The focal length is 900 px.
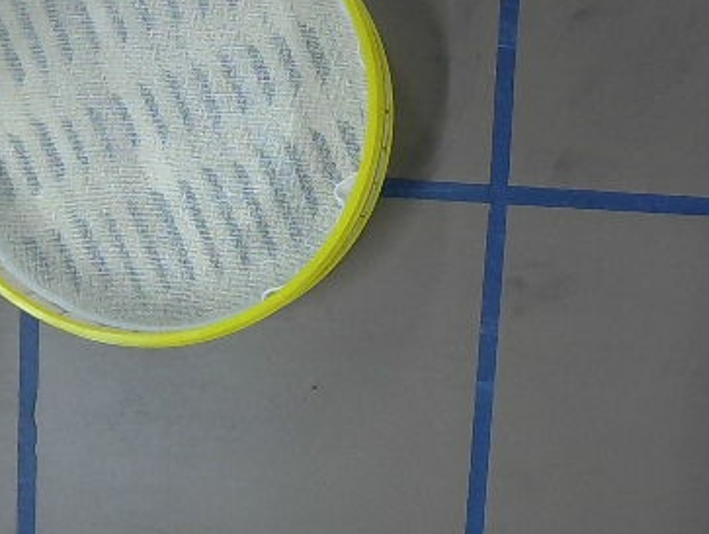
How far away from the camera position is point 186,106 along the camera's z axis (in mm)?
456

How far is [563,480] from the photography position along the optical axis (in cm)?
48.6

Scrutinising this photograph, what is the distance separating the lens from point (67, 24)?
45.4 cm

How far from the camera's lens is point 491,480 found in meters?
0.490

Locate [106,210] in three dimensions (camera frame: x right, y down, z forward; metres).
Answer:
(-0.119, -0.027, 0.456)

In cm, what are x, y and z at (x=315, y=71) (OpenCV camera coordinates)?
(-1.9, -9.5, 44.7)

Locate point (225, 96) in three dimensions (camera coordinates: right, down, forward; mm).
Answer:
(-62, -83, 454)

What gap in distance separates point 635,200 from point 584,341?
0.264 feet

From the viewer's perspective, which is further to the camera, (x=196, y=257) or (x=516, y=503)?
(x=516, y=503)

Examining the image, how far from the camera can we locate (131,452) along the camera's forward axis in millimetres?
504

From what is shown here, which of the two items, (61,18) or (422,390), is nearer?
(61,18)

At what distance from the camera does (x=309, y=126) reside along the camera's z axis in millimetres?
451

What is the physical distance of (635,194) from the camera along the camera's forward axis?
1.537 feet

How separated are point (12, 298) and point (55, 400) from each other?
0.086 m

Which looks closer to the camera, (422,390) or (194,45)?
(194,45)

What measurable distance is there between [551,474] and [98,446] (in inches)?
9.70

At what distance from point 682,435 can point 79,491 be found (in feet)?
1.086

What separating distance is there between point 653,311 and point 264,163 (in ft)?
0.719

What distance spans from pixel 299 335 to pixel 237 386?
0.044m

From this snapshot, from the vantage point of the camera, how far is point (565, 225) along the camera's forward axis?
0.473 m

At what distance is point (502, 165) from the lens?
0.473 metres
